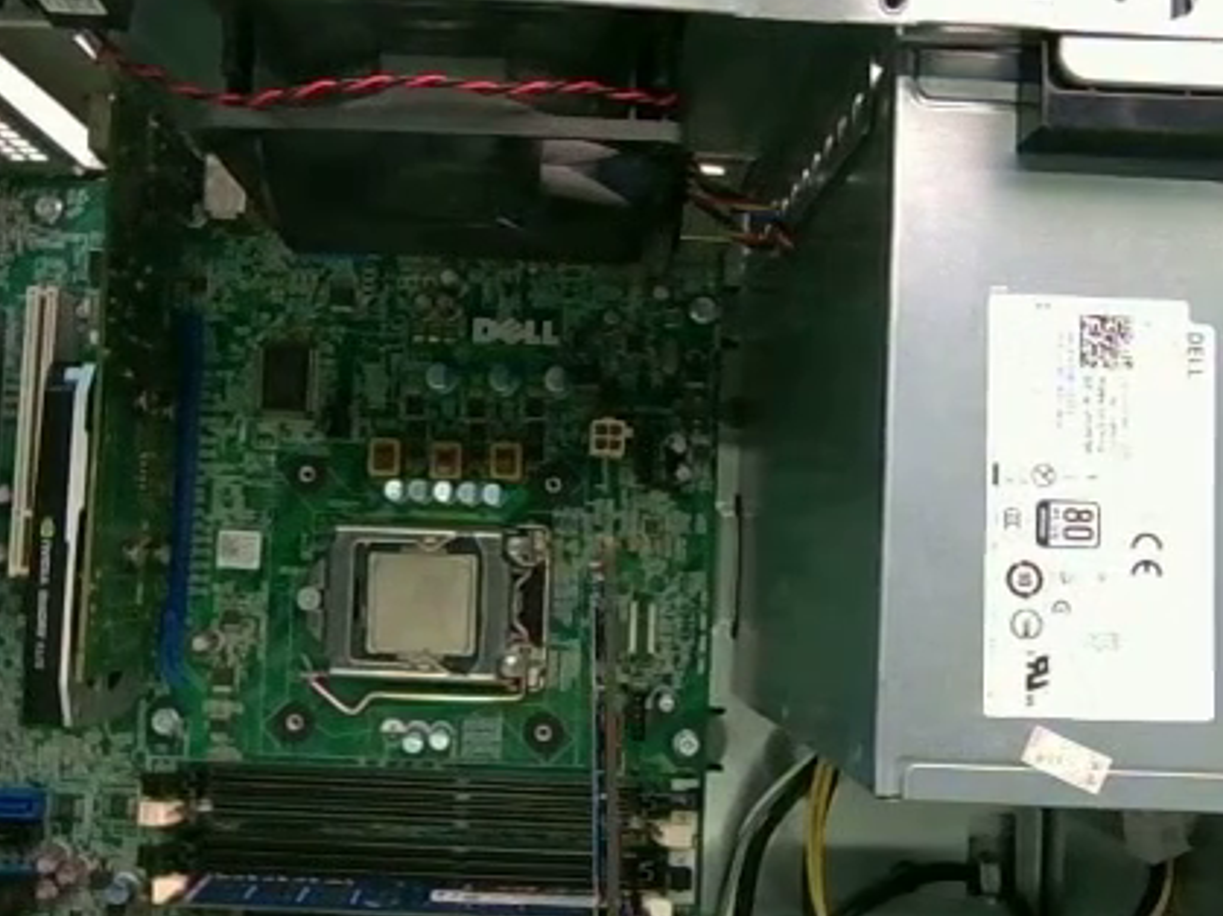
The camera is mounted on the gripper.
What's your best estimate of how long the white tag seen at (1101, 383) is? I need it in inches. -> Approximately 3.0 inches.
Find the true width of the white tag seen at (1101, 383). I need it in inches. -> The white tag seen at (1101, 383): about 1.6 inches.
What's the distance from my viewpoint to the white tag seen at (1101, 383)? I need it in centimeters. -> Looks like 21.2 centimeters.
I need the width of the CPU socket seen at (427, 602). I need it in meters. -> Close to 0.045 meters.
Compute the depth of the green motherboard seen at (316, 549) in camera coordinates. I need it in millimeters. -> Somewhere near 350 millimeters.
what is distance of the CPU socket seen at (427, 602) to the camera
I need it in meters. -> Somewhere near 0.345 meters.
